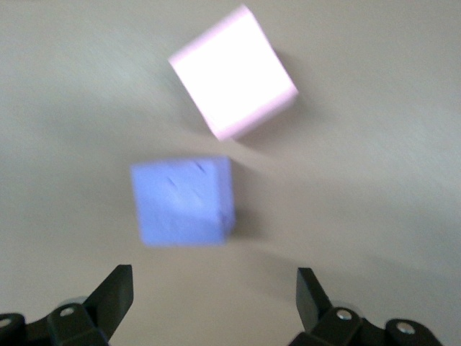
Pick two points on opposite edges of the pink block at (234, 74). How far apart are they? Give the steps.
Real size ≈ 6.0 cm
Edges: (193, 99), (273, 51)
Size in the image = √((273 − 193)² + (99 − 51)²) = 93 px
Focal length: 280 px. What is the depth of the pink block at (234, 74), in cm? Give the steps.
Distance = focal length × real size ÷ size in the image = 280 × 6.0 ÷ 93 = 18.1 cm
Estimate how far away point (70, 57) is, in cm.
25.7
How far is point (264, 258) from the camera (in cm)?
25.8
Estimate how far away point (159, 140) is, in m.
0.256
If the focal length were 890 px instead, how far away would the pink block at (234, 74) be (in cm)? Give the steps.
Distance = focal length × real size ÷ size in the image = 890 × 6.0 ÷ 93 = 57.4 cm
